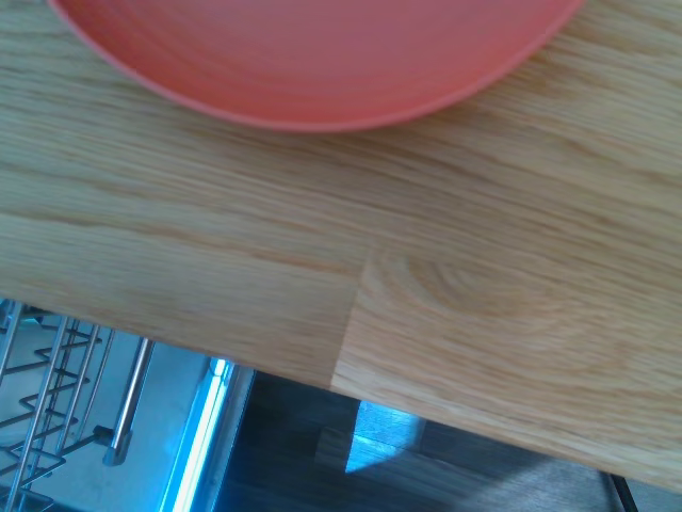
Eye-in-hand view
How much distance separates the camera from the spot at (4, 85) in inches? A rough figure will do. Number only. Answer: 9
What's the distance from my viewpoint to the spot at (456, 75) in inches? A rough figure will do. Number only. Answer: 8
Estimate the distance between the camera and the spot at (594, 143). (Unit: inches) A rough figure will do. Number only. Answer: 8
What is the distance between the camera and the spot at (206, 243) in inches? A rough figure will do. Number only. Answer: 8
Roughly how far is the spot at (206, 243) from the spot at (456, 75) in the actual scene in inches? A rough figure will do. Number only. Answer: 4
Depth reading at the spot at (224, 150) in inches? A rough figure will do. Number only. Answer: 8
